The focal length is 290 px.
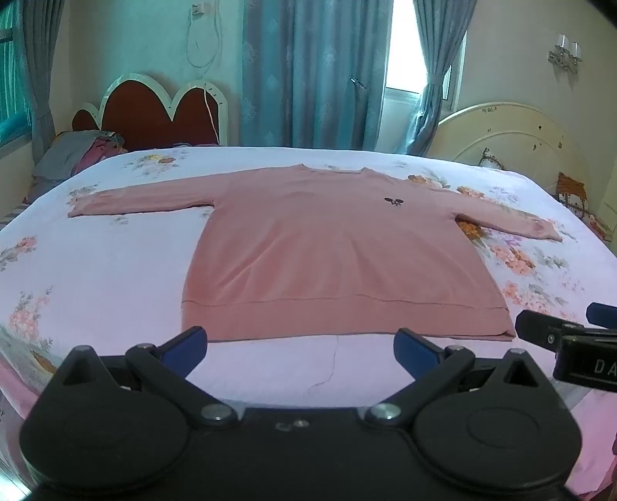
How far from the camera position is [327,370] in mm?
270

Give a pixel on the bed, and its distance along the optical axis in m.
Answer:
[96,278], 0.345 m

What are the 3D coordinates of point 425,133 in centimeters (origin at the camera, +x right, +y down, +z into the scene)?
(72.9, -76.3, 145.9)

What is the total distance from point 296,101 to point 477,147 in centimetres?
119.8

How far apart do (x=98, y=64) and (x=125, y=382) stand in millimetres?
2389

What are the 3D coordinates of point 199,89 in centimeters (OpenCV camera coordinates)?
(-63.7, -105.7, 142.6)

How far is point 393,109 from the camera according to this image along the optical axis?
1.49 metres

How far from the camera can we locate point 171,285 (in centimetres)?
34.8

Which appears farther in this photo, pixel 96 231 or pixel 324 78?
pixel 324 78

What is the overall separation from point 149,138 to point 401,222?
1.79 m

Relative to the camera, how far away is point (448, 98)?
1.41 metres

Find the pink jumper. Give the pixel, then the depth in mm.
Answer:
(335, 251), 424 mm

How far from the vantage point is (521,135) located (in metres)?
1.37

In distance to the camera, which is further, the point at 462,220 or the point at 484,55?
the point at 484,55

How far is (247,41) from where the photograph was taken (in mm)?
1219

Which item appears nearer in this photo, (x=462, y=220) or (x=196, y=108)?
(x=462, y=220)

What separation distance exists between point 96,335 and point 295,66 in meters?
1.59

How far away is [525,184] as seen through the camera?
0.82 metres

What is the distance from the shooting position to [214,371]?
0.26 m

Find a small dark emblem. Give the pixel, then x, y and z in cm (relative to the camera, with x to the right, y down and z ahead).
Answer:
(393, 201), at (19.8, -13.2, 59.4)
